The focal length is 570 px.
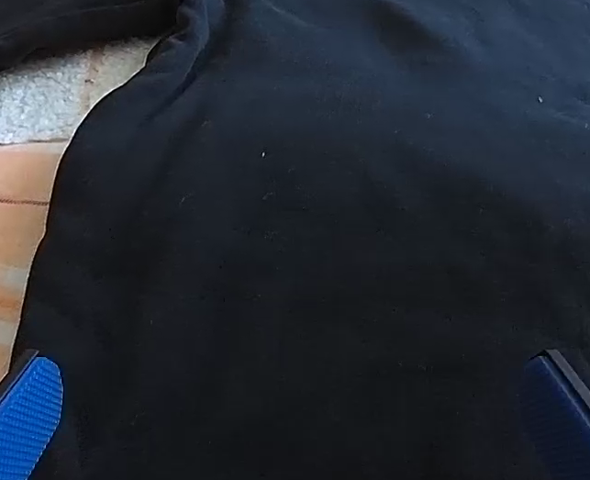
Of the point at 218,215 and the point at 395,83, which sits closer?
the point at 218,215

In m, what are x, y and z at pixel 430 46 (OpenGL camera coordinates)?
(0.062, 0.088, -0.242)

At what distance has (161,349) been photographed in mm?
157

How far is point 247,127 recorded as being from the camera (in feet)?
0.618

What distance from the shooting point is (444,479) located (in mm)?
149

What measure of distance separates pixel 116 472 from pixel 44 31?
7.63 inches

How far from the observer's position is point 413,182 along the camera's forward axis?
184mm

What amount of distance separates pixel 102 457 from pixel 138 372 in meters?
0.027

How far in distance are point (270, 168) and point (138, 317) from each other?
0.063 meters

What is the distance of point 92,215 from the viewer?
0.167 meters

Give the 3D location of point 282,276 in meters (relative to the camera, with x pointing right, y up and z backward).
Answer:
(-0.004, -0.011, -0.168)

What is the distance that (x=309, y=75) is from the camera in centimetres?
21.4

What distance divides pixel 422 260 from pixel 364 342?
0.105 ft

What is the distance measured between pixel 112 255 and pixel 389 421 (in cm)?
9.5

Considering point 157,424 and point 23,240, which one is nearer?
point 157,424

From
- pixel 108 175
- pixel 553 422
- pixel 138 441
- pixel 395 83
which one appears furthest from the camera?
pixel 395 83

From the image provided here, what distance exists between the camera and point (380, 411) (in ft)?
0.512

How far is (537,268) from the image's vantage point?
0.565ft

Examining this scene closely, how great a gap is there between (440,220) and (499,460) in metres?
0.078

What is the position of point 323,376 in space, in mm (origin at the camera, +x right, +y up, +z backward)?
(8, -39, -159)

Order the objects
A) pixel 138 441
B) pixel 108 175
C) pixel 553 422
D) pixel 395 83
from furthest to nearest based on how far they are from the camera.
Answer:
1. pixel 395 83
2. pixel 108 175
3. pixel 138 441
4. pixel 553 422

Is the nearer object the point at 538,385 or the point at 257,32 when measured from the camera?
the point at 538,385

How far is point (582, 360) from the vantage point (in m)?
0.162
